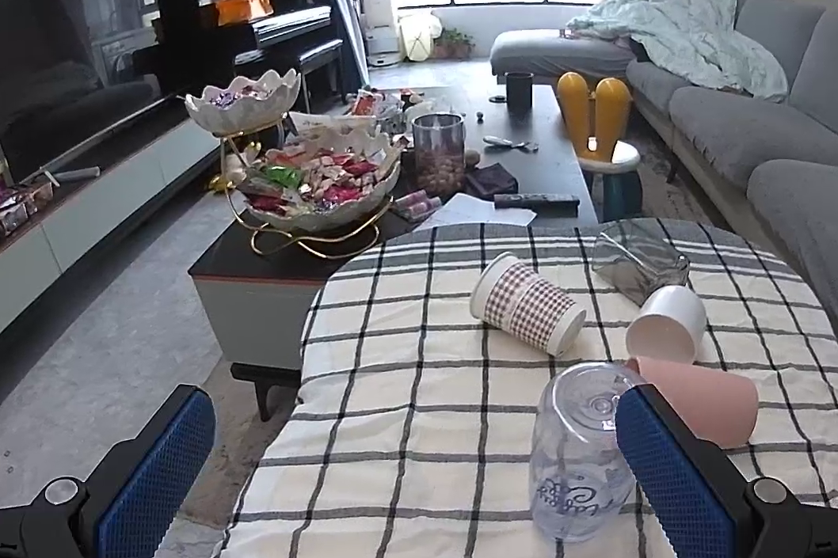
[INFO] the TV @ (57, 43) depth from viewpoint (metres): 1.404
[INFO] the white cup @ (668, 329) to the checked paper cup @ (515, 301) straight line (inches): 5.5
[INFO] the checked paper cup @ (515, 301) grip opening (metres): 0.059
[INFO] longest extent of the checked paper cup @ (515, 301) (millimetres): 103
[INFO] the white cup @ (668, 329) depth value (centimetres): 36.7
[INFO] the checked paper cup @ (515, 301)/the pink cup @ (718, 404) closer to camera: pink cup
